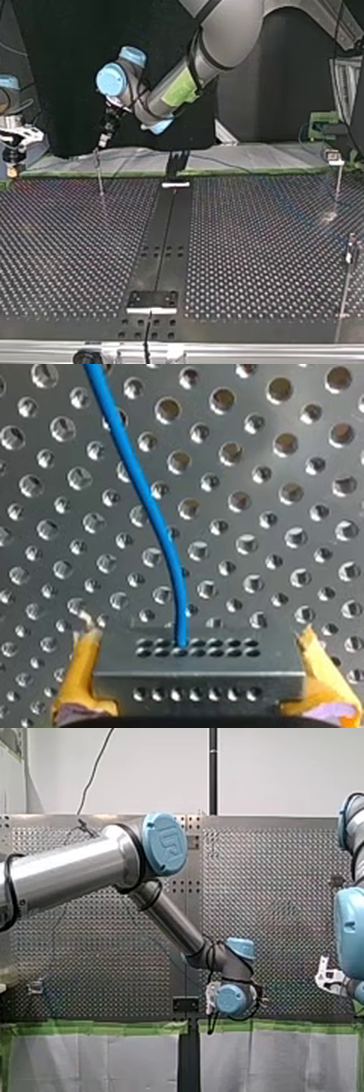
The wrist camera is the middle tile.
What depth does the camera see the surface at (274, 446) at? Reply in plain English. 218 mm or so.
What depth does the camera see the surface at (58, 595) at? Reply in plain English. 261 mm or so.
What depth does the camera see the surface at (264, 680) at? Reply in plain English. 102 mm or so.
What depth does the camera see the surface at (256, 502) at? Reply in plain English. 230 mm or so.
What depth does the camera see the surface at (130, 595) at? Reply in plain English. 258 mm or so.
What depth does the camera see the surface at (291, 517) at? Reply in plain English. 233 mm or so.
